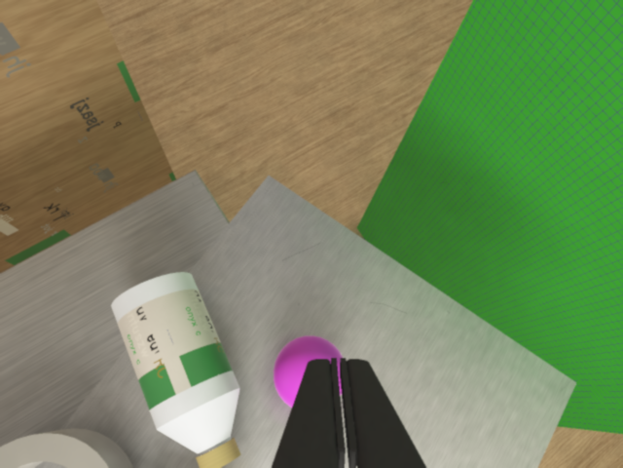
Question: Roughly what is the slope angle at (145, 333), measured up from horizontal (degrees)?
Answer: 21

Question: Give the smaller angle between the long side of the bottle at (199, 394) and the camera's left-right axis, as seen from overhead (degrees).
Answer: 64

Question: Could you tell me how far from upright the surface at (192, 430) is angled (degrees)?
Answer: 51

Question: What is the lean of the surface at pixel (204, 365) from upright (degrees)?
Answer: 56

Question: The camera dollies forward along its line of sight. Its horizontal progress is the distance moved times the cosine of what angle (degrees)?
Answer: 71

